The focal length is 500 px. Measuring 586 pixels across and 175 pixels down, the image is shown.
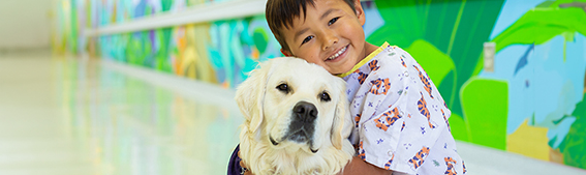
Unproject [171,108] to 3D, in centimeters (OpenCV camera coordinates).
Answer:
(-104, 18, 431)

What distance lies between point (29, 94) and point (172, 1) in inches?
95.6

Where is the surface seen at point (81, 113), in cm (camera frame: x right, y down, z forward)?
(-170, 21, 408)

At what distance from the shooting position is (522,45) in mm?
2096

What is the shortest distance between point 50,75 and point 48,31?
612 inches

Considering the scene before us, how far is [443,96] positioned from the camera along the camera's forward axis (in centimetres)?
253

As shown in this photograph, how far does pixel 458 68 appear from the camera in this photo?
2404 millimetres

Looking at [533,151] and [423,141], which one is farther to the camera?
[533,151]

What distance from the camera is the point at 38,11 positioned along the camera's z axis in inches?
848

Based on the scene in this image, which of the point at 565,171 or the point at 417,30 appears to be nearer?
the point at 565,171

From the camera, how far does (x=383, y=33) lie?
2.87 metres

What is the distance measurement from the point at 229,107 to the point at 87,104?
1.39 m

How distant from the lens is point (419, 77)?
1.27m

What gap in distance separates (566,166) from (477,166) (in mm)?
356

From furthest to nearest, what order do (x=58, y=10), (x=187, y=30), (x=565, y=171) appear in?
(x=58, y=10) > (x=187, y=30) > (x=565, y=171)

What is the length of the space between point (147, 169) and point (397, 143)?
1519 mm

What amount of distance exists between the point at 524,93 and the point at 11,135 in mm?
2991

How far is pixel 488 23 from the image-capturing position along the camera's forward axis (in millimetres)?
2220

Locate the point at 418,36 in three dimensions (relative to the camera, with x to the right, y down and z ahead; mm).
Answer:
(663, -268, 2622)

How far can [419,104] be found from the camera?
1201 mm

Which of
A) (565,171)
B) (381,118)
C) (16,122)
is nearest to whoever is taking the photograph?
(381,118)

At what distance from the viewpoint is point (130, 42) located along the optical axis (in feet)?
33.3
